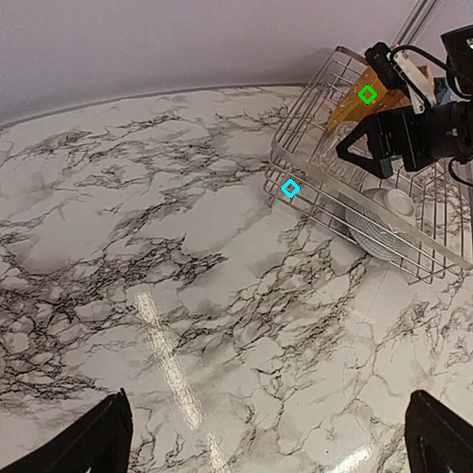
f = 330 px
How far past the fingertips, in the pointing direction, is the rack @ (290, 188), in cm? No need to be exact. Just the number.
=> 40
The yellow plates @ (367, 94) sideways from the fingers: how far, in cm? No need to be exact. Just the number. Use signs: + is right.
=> +14
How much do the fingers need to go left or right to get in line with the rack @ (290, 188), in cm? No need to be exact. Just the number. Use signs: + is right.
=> +4
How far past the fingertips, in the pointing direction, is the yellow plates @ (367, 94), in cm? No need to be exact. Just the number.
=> 41
